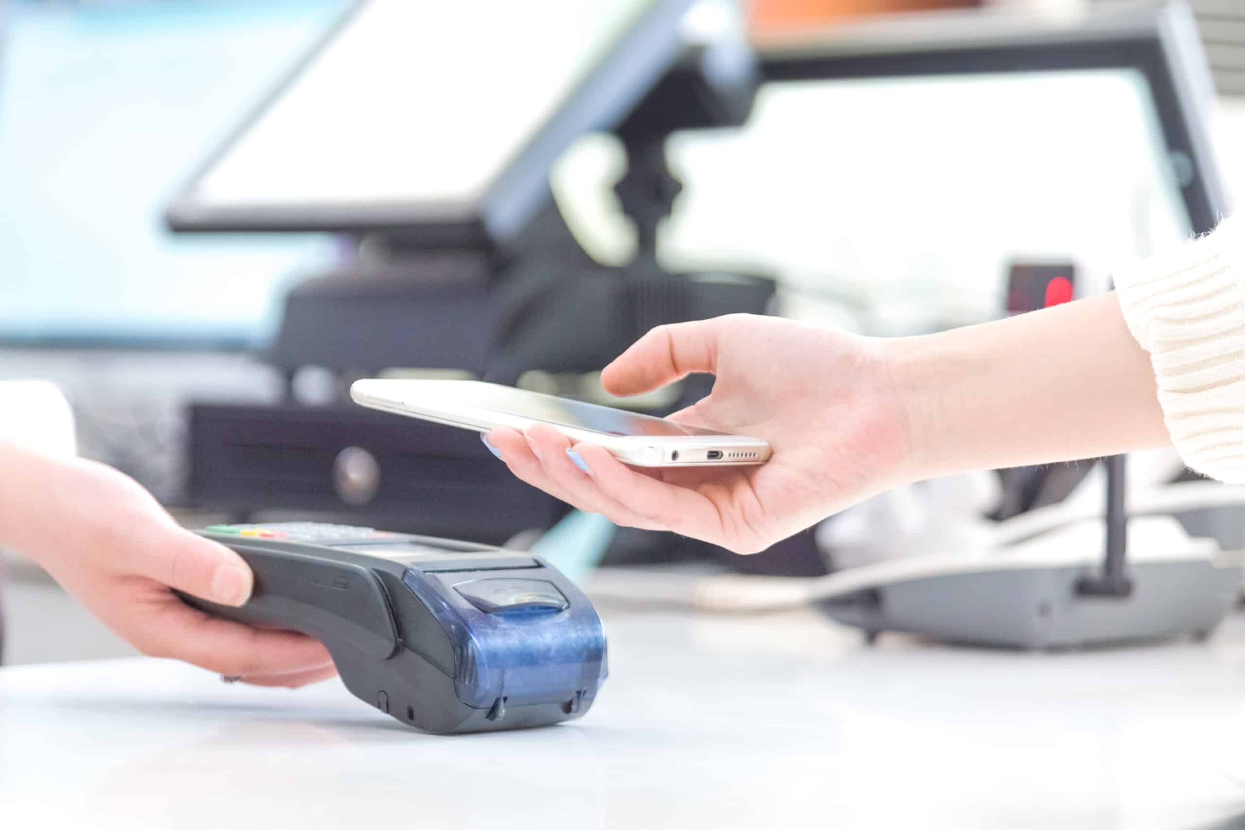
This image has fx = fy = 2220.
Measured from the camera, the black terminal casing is 74.2 cm away.
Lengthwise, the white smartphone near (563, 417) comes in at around 15.0 cm.
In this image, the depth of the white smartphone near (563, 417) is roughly 79.1 cm.
